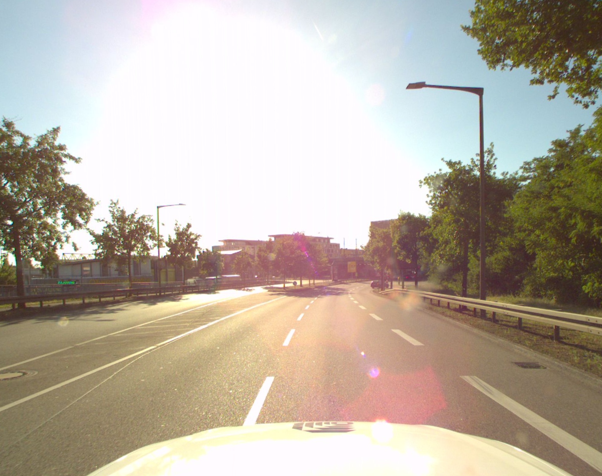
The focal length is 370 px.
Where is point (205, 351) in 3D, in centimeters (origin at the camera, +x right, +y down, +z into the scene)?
(-212, 253, 824)

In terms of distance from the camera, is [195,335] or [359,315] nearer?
[195,335]

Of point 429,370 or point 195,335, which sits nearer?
point 429,370

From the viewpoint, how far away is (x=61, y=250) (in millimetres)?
21696

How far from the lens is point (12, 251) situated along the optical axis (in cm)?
2017

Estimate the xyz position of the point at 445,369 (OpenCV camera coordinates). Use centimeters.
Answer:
(252, 225, 616)

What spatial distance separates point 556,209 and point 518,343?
9.50m

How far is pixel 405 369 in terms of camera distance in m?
6.23

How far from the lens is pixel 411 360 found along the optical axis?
6.84 metres

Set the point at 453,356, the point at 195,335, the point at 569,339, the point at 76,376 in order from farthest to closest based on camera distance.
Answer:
the point at 195,335 > the point at 569,339 > the point at 453,356 > the point at 76,376

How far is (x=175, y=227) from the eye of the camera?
42919 millimetres

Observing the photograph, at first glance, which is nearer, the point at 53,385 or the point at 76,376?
the point at 53,385

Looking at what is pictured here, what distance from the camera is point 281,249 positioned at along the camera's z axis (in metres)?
52.2

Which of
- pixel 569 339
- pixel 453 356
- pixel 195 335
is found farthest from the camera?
pixel 195 335

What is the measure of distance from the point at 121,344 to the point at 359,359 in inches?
246

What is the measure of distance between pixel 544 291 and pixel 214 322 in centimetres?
1772

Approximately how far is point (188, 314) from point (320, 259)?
58027mm

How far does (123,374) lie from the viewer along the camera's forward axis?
6.42 m

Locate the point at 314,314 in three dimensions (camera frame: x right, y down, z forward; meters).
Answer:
(0.66, 3.60, 17.24)

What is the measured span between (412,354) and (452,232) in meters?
9.05

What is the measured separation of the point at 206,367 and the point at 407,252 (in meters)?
25.0

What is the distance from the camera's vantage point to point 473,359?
272 inches

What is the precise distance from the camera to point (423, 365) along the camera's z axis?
639cm
